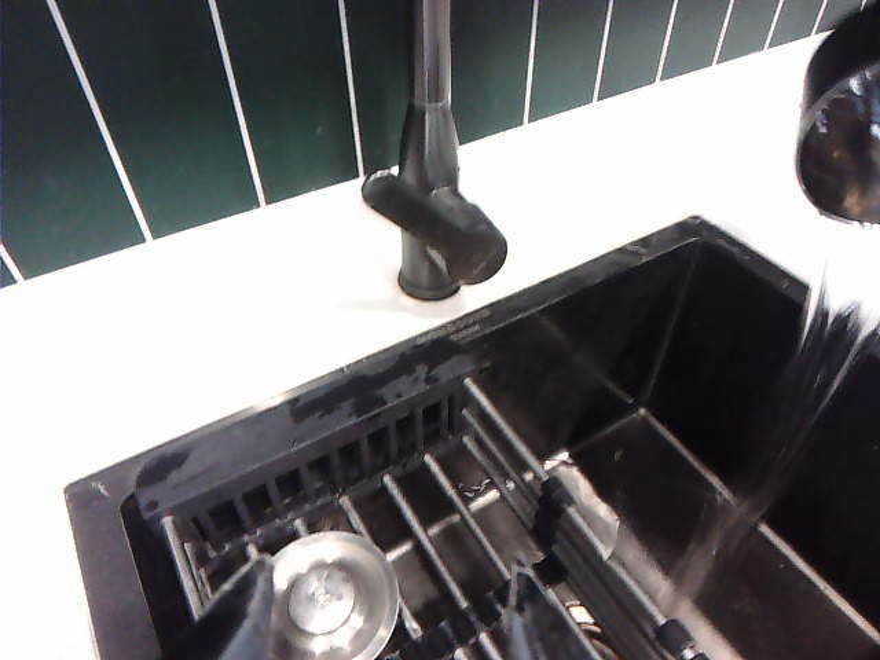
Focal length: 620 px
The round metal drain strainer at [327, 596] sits 28.6 cm from the gripper's fingertips.
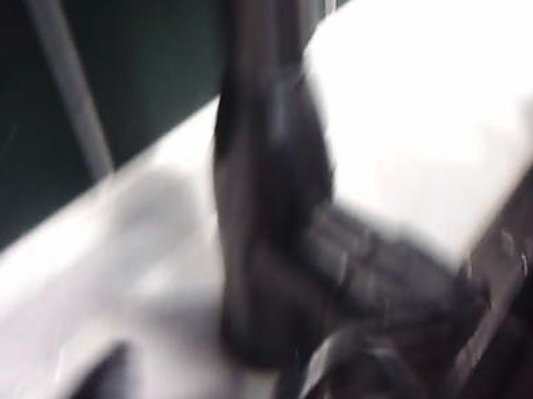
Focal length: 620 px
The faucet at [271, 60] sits 7.8 cm from the gripper's fingertips.
